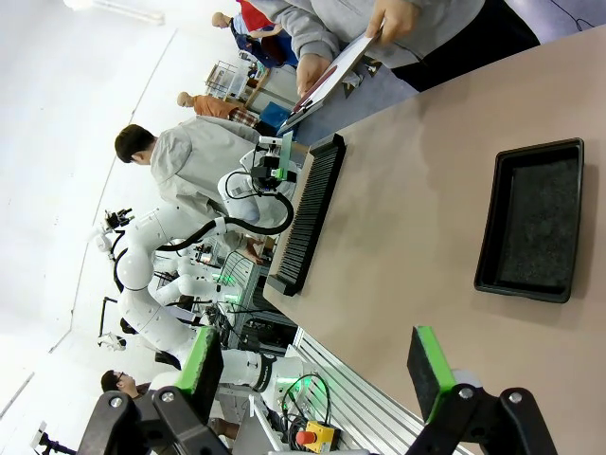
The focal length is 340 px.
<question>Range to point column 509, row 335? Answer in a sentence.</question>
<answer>It's 34.3 centimetres away.</answer>
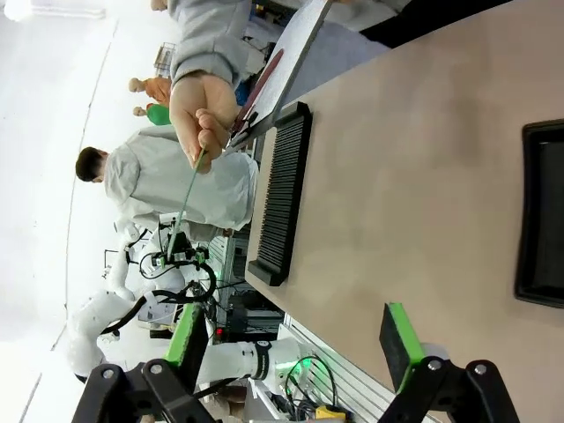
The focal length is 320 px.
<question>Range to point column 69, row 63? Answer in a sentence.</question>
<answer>It's 413.8 centimetres away.</answer>
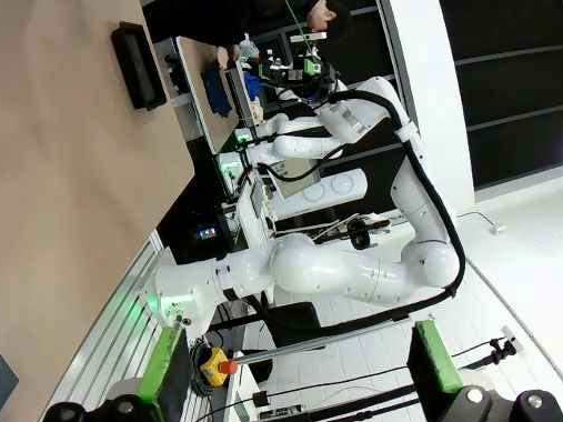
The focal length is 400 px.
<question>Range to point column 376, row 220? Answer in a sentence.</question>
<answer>It's 202.7 centimetres away.</answer>
